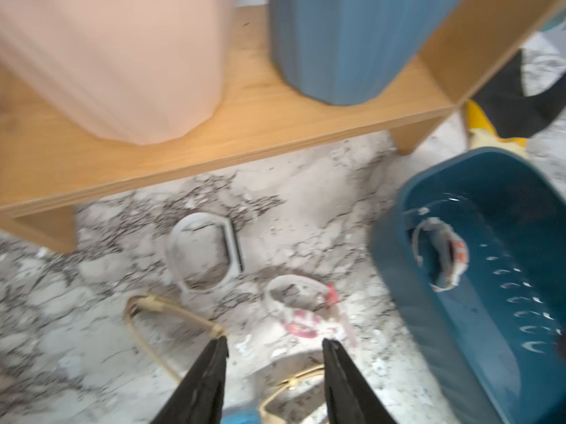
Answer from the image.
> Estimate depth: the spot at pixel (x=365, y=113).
19.8 centimetres
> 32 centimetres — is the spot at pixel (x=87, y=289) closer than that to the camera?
yes
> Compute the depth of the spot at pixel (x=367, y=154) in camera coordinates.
28.0 centimetres
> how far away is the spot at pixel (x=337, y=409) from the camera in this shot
7.6 centimetres
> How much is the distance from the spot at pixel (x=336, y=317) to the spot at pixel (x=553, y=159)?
36.8 centimetres
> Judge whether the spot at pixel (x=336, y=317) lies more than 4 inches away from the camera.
yes
